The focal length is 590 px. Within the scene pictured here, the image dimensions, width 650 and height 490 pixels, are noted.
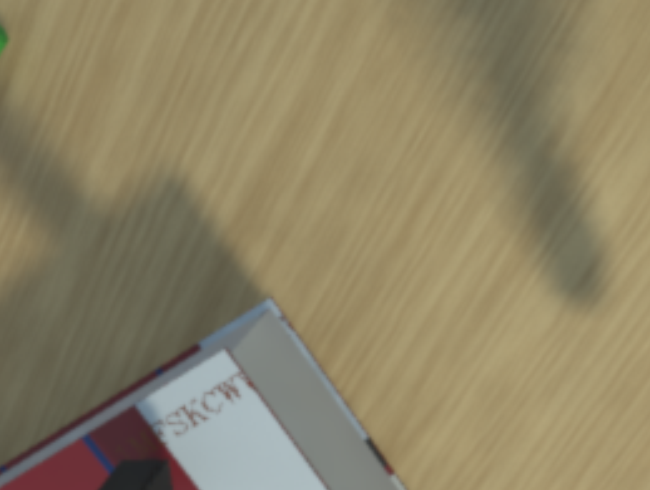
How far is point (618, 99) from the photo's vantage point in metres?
0.123

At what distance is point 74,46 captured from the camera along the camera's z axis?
0.146 meters

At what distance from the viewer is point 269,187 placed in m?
0.144

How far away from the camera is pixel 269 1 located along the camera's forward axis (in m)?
0.134

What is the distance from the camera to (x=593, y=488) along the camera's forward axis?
14.6 centimetres

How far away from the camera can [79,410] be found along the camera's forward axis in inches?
6.65

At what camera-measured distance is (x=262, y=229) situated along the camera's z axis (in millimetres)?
147

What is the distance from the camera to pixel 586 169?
5.05 inches
